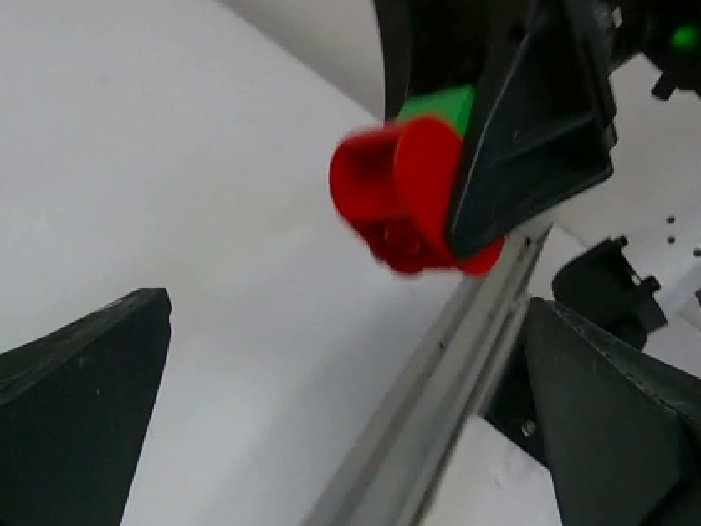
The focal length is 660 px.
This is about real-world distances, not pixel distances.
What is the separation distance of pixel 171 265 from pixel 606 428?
1.491ft

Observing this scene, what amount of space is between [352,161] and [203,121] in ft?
1.600

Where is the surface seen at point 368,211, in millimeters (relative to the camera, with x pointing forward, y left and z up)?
(214, -6, 17)

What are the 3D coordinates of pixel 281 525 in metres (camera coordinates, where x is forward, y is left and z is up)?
(0.410, 0.042, -0.161)

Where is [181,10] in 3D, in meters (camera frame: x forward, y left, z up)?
(0.818, 0.212, 0.317)

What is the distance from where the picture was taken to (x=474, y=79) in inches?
10.43

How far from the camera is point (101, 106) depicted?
0.614 m

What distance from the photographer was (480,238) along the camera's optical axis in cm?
21.7

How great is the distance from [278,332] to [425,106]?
0.306 meters

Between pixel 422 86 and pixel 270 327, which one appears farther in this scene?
pixel 270 327

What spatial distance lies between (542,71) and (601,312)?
0.343m

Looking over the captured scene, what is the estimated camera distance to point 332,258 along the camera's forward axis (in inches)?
24.05

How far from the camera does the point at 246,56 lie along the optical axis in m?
0.812

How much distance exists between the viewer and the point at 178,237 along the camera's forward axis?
0.541 m

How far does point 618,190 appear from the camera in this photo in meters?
0.803

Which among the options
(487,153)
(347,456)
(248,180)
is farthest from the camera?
(248,180)

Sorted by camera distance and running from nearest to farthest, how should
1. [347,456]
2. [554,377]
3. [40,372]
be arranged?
[40,372] → [554,377] → [347,456]

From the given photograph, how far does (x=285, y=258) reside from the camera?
0.581 meters

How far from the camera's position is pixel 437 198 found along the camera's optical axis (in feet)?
0.693

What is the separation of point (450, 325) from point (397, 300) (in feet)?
0.198

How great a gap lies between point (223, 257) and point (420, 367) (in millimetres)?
192

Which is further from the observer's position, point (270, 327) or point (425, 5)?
point (270, 327)

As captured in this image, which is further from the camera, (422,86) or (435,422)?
(435,422)
